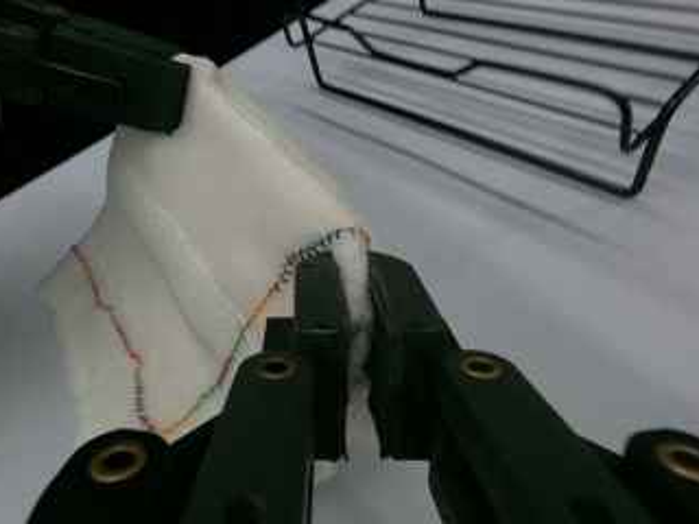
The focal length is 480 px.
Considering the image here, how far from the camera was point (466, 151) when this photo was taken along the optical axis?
0.24 m

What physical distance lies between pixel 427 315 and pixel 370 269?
1.05 inches

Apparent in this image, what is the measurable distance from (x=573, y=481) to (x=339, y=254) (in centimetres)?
6.5

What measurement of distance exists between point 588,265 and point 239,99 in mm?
143

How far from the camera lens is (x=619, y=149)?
0.740ft

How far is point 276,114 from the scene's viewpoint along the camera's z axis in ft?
1.00

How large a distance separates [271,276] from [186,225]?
5.1cm

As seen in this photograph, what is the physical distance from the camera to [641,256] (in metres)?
0.19

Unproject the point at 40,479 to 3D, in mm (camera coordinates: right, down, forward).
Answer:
(-118, 83, 170)

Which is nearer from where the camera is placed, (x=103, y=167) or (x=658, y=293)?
(x=658, y=293)

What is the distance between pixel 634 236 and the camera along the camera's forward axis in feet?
0.64

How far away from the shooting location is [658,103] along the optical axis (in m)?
0.24

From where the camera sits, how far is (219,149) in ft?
0.46

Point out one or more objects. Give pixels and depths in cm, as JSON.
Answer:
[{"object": "coloured stitching", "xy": [184, 415], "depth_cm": 16.7}]

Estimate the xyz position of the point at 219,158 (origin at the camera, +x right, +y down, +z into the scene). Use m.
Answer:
(-0.040, -0.031, 0.141)

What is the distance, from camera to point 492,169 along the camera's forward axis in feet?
0.77

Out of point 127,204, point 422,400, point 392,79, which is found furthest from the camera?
point 392,79

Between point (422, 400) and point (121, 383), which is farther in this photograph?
point (121, 383)
